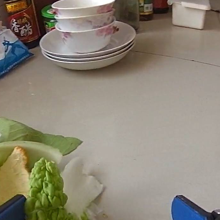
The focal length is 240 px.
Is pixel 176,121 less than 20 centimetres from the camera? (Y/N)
N
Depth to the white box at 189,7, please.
55.5 centimetres
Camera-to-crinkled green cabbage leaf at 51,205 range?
12.8 centimetres
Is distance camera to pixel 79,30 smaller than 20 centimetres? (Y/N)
N
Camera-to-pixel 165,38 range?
53.5 centimetres
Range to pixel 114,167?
25.4 centimetres
